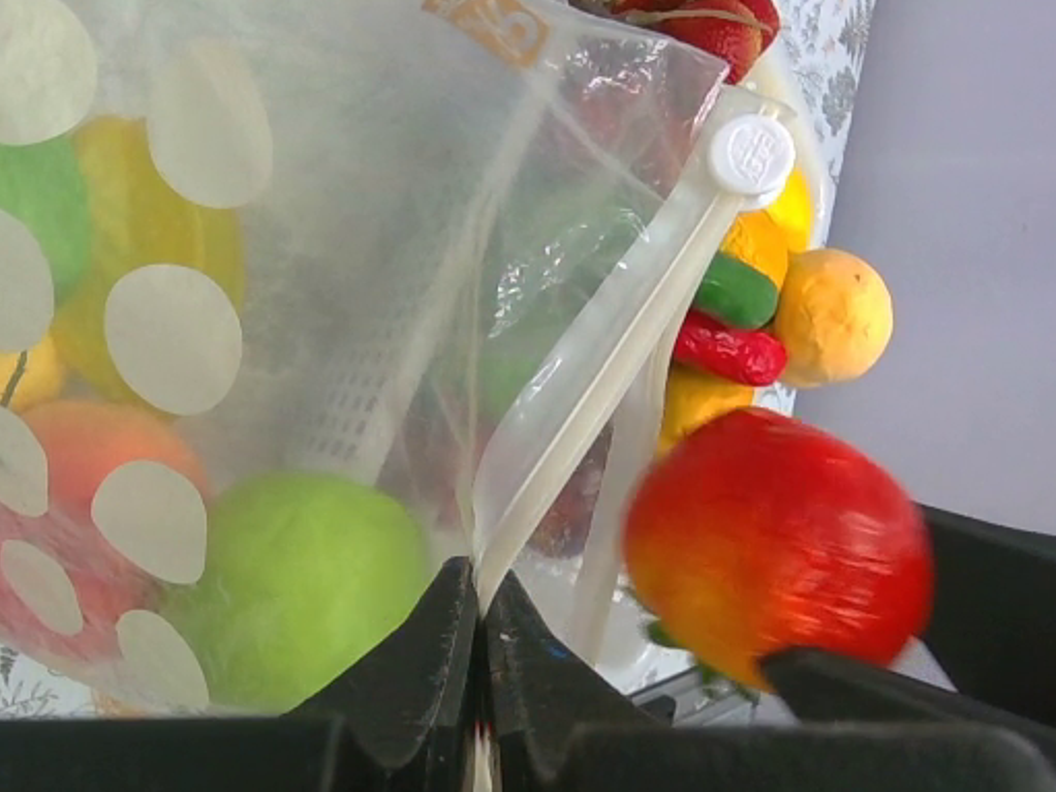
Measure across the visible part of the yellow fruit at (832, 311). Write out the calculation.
Physical size ≈ 7.0 cm
Opposite edges: (832, 251), (832, 381)
Size in pixels = 381 − 251 = 130 px
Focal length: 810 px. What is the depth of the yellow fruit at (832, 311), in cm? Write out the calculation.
Depth = focal length × physical size ÷ size in pixels = 810 × 7.0 ÷ 130 = 43.6 cm
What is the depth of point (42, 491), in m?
0.18
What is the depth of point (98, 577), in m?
0.18
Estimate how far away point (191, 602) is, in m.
0.18
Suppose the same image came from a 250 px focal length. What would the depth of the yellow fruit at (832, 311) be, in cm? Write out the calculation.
Depth = focal length × physical size ÷ size in pixels = 250 × 7.0 ÷ 130 = 13.5 cm
